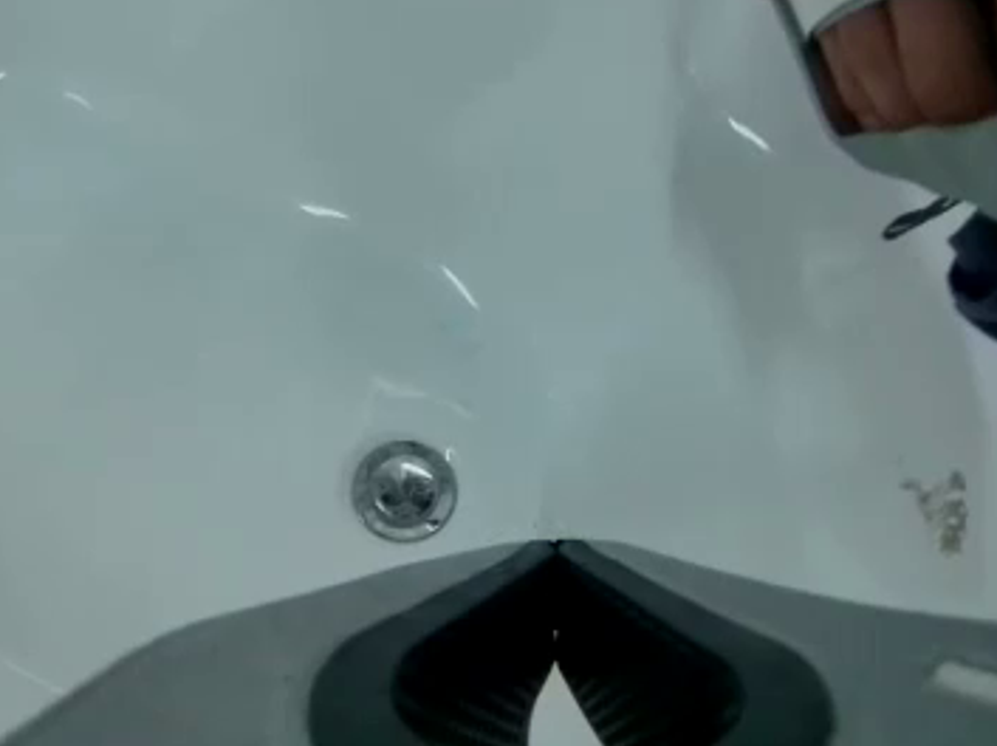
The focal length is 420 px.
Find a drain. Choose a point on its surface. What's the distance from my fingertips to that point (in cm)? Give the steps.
Where the fingertips would meet: pixel (591, 541), depth ≈ 11.0 cm
Drain: pixel (399, 490), depth ≈ 27.6 cm
Forward = object depth − fingertip depth = 27.6 − 11.0 = 16.6 cm
Right of the fingertips ≈ -12.0 cm
Down from the fingertips ≈ 4.7 cm
Total distance = √(forward² + right² + down²) = √(16.6² + (-12.0)² + 4.7²) = 21.0 cm
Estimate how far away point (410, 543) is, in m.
0.267
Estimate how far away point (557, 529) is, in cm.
29.5
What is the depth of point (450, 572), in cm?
8.7
